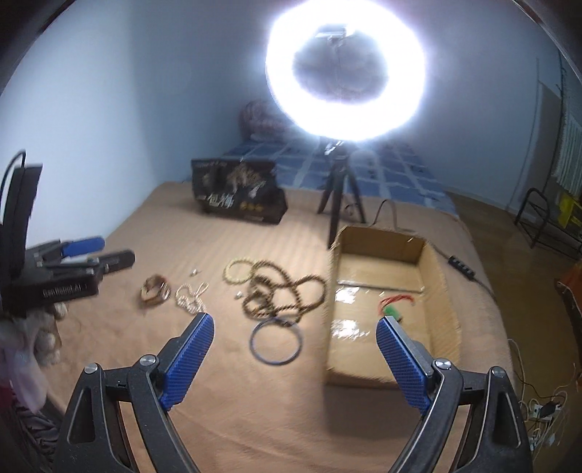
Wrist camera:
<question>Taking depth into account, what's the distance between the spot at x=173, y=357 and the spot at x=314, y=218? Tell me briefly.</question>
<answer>It comes to 47.2 centimetres.</answer>
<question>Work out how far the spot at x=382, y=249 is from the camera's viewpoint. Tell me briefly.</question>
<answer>39.2 centimetres or so.</answer>
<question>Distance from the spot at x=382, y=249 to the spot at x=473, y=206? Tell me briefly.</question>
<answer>Somewhere around 159.2 centimetres.</answer>
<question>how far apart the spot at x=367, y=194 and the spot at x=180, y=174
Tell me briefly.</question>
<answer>It comes to 69.1 centimetres.</answer>
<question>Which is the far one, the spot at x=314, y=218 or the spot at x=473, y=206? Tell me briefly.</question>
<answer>It's the spot at x=473, y=206.</answer>
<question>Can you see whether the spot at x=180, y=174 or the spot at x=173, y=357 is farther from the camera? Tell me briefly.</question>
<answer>It's the spot at x=180, y=174.</answer>
